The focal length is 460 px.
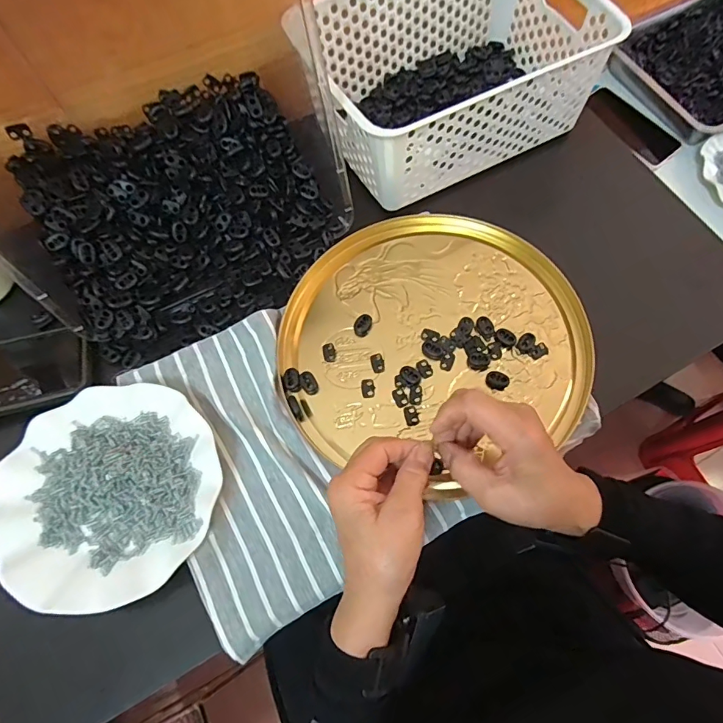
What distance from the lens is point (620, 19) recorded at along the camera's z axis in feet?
1.558

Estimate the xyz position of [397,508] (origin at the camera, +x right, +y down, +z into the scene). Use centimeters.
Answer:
(2.5, 10.0, 29.4)

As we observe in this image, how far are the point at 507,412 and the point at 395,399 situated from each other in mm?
155

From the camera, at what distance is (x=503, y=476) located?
11.49 inches

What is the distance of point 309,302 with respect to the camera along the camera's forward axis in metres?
0.479

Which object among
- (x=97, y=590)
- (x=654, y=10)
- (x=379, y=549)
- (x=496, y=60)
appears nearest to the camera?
(x=379, y=549)

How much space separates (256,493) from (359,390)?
0.430 ft

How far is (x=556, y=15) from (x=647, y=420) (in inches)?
38.79

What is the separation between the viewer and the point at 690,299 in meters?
0.535

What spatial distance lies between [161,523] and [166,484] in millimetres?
32

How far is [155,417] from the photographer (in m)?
0.426

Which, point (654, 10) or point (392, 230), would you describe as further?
point (654, 10)

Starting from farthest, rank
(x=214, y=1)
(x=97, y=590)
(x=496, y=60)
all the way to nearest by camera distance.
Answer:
(x=496, y=60) → (x=214, y=1) → (x=97, y=590)

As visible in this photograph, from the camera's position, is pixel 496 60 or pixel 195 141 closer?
pixel 195 141

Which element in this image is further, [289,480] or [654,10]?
[654,10]

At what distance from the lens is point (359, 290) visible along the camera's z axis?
48.4 cm

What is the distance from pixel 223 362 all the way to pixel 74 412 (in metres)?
0.134

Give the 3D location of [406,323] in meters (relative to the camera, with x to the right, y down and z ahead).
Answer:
(0.047, -0.034, 0.461)

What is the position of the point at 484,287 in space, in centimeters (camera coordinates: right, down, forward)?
(13.0, -7.3, 47.1)

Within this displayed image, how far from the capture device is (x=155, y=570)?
0.366 metres

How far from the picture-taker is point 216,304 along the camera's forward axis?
0.486 meters

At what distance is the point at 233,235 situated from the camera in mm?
498

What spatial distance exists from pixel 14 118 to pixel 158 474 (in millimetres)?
359
